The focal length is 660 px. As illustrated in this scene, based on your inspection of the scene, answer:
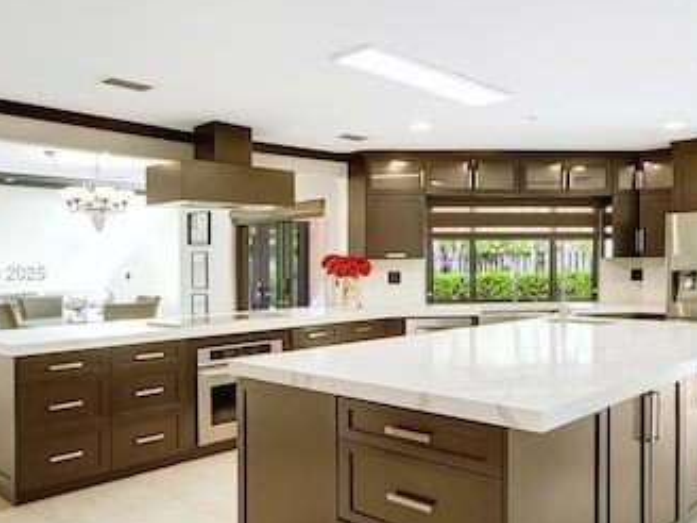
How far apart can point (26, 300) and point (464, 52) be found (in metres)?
9.08

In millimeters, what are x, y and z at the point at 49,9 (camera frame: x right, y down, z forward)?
(-1217, -1052, 3024)

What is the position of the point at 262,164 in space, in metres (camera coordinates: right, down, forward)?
(-0.72, -0.86, 6.13)

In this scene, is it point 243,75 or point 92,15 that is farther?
point 243,75

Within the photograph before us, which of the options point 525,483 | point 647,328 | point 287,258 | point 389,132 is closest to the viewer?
point 525,483

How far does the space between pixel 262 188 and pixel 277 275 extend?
4117mm

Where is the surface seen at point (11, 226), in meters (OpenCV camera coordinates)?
(-4.91, -0.51, 10.81)

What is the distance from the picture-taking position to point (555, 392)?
197cm

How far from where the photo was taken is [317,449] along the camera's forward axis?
97.7 inches

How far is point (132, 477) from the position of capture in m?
4.24

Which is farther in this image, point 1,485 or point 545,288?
point 545,288

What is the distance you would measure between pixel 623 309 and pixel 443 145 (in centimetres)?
229

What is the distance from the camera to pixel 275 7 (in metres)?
2.86

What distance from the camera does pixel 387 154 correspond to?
6.38 metres

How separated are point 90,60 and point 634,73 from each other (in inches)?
116

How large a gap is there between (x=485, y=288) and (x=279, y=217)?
335 centimetres

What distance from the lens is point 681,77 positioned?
3.56 meters

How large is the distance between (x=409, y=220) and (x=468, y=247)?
0.71 metres

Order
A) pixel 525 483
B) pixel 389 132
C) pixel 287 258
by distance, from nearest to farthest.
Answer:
pixel 525 483
pixel 389 132
pixel 287 258

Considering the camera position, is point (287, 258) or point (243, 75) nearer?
point (243, 75)

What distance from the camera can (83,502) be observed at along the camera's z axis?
3.84 m

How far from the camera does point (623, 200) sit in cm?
608

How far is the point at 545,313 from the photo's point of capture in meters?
6.24
